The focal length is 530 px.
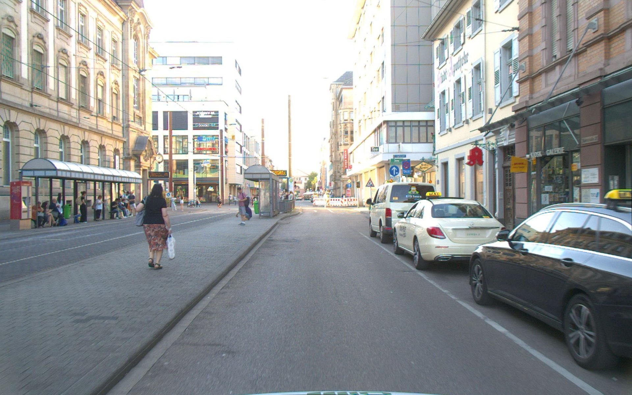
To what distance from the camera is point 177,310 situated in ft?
21.3

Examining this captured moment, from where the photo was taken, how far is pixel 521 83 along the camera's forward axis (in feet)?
59.8

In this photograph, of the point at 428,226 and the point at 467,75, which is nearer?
the point at 428,226

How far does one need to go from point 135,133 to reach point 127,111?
2243 mm

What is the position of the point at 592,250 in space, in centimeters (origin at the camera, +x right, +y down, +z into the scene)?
(261, 51, 510)

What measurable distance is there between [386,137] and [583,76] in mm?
31371

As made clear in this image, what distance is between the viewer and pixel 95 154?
41972 millimetres

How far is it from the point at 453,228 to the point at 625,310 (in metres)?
6.24

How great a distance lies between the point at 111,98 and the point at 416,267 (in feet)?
134

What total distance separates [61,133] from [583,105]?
3318cm

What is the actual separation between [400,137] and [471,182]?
21.2 metres

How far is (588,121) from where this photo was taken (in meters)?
13.5

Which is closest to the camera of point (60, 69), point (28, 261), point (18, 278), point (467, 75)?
point (18, 278)

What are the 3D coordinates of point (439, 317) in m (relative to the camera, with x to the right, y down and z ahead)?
(1.53, 1.52, 6.88)

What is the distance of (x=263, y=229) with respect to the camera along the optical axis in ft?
71.4

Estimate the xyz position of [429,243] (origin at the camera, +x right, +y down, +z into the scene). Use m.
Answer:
(2.20, 0.95, 10.81)

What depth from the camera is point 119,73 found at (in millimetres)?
47558

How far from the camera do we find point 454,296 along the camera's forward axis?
8.19 m

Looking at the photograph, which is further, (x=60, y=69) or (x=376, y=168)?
(x=376, y=168)

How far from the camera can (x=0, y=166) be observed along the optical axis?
94.7 ft

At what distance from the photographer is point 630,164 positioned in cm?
1268

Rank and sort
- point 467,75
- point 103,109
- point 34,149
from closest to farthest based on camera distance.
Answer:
point 467,75 → point 34,149 → point 103,109

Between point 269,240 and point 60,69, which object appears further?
point 60,69
